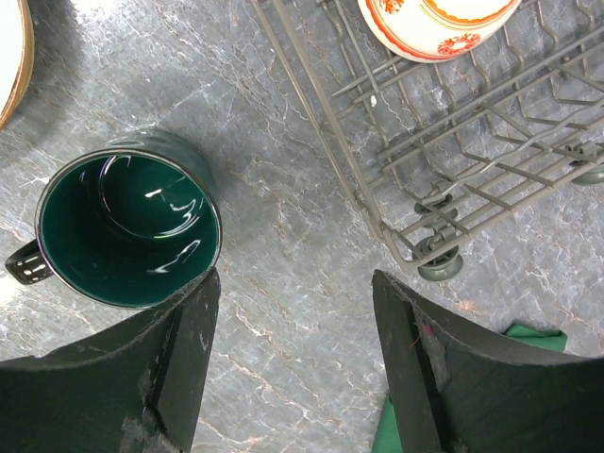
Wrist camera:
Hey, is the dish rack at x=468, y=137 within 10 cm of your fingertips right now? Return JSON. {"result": false}
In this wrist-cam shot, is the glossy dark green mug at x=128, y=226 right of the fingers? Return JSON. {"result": false}
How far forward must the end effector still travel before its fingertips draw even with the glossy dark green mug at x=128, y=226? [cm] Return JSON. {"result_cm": 8.9}
